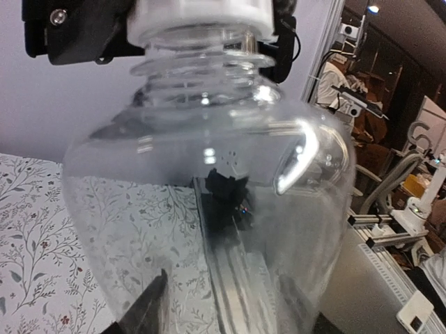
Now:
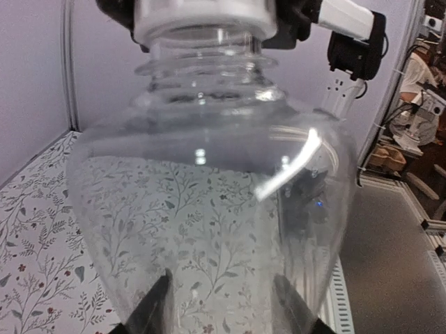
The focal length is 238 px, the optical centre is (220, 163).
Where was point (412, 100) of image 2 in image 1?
[330, 105]
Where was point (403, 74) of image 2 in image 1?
[319, 80]
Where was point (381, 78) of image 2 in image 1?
[297, 84]
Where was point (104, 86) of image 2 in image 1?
[19, 104]
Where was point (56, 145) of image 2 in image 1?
out of view
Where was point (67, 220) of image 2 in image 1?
out of view
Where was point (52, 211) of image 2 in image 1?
out of view
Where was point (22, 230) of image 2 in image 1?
out of view
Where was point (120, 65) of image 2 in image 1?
[35, 81]
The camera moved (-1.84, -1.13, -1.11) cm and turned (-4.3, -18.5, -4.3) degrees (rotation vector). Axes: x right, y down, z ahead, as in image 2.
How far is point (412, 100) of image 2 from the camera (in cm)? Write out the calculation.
Same point in image 1: (330, 105)
Lens distortion: too large to triangulate
Depth by eye ≈ 55.4 cm
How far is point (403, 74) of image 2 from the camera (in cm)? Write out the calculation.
Same point in image 1: (319, 80)
Lens distortion: too large to triangulate
Depth by eye ≈ 51.4 cm
